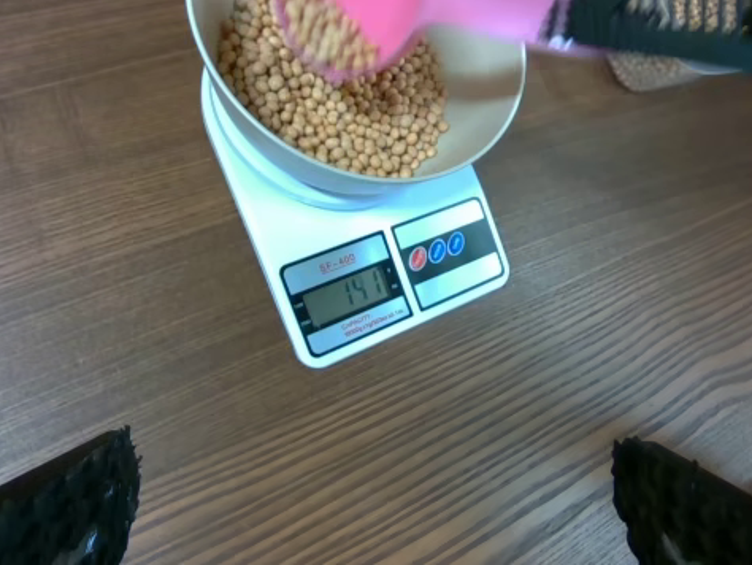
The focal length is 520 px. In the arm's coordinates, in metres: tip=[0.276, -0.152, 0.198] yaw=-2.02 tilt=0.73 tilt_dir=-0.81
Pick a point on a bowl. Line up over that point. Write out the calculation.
Bowl: pixel (479, 59)
Where the gripper would land: (274, 415)
Gap right in the image ≈ 0.096 m
Gap up in the image ≈ 0.199 m
Image right, in the arm's axes = (cos(yaw), sin(yaw)) = (cos(-2.02), sin(-2.02)) = (-0.434, -0.901)
Image up, in the arm's axes = (-sin(yaw), cos(yaw)) = (0.901, -0.434)
Move = gap right * image right + gap up * image up = 0.096 * (-0.434, -0.901) + 0.199 * (0.901, -0.434) = (0.138, -0.173) m
Target = tip + move = (0.276, -0.152) + (0.138, -0.173) = (0.414, -0.325) m
Length of the move = sqrt(0.138^2 + (-0.173)^2) = 0.221 m
Lined up to begin with (within 0.02 m)? 0.221 >= 0.02, so no
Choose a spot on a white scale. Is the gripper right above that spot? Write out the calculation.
White scale: pixel (375, 261)
Where the gripper would land: (274, 415)
Gap right in the image ≈ 0.052 m
Gap up in the image ≈ 0.090 m
Image right, in the arm's axes = (cos(yaw), sin(yaw)) = (cos(-2.02), sin(-2.02)) = (-0.434, -0.901)
Image up, in the arm's axes = (-sin(yaw), cos(yaw)) = (0.901, -0.434)
Move = gap right * image right + gap up * image up = 0.052 * (-0.434, -0.901) + 0.090 * (0.901, -0.434) = (0.059, -0.086) m
Target = tip + move = (0.276, -0.152) + (0.059, -0.086) = (0.335, -0.238) m
Length of the move = sqrt(0.059^2 + (-0.086)^2) = 0.104 m
Lined up (within 0.02 m)? 0.104 >= 0.02, so no
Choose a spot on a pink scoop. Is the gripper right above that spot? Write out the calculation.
Pink scoop: pixel (508, 16)
Where the gripper would land: (274, 415)
Gap right in the image ≈ 0.067 m
Gap up in the image ≈ 0.158 m
Image right, in the arm's axes = (cos(yaw), sin(yaw)) = (cos(-2.02), sin(-2.02)) = (-0.434, -0.901)
Image up, in the arm's axes = (-sin(yaw), cos(yaw)) = (0.901, -0.434)
Move = gap right * image right + gap up * image up = 0.067 * (-0.434, -0.901) + 0.158 * (0.901, -0.434) = (0.113, -0.129) m
Target = tip + move = (0.276, -0.152) + (0.113, -0.129) = (0.389, -0.281) m
Length of the move = sqrt(0.113^2 + (-0.129)^2) = 0.171 m
Lined up (within 0.02 m)? 0.171 >= 0.02, so no
